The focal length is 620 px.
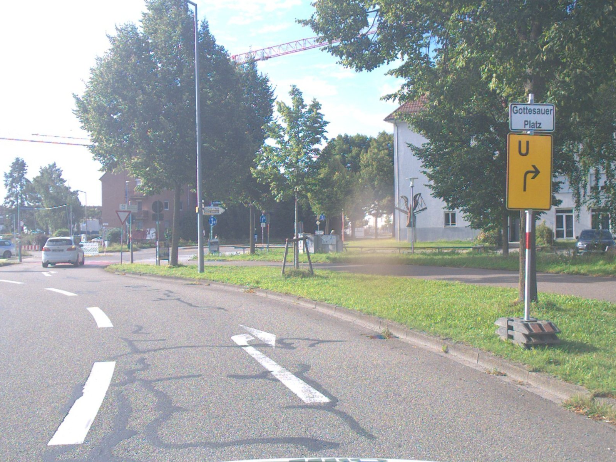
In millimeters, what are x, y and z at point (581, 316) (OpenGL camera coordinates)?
(4230, -1258, -9634)

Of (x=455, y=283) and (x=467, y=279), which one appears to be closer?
(x=455, y=283)

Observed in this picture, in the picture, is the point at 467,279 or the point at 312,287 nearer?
the point at 312,287

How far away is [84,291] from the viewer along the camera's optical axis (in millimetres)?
17055

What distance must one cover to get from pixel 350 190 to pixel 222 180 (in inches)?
2071

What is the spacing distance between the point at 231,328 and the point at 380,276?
948cm

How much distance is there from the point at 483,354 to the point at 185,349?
380 centimetres

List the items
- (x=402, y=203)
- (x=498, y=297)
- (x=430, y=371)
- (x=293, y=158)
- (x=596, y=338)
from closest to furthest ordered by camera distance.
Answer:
1. (x=430, y=371)
2. (x=596, y=338)
3. (x=498, y=297)
4. (x=293, y=158)
5. (x=402, y=203)

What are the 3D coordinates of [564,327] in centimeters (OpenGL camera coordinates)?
(359, -128, -871)

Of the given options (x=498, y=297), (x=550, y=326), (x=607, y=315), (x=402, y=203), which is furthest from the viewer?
(x=402, y=203)

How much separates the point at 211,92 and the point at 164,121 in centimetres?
525

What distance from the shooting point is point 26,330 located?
388 inches

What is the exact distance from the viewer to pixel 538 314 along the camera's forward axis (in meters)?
9.71

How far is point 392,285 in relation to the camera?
54.0 ft

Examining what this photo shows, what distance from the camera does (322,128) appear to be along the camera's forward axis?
760 inches

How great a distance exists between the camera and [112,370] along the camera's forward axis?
271 inches

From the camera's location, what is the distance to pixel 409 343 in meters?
8.66

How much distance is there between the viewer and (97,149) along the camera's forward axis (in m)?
27.5

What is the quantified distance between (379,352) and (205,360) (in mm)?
2159

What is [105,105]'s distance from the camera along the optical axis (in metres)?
24.9

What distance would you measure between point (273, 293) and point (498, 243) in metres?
39.9

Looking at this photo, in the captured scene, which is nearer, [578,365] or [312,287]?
[578,365]

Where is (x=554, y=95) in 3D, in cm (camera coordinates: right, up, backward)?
(328, 172, -827)
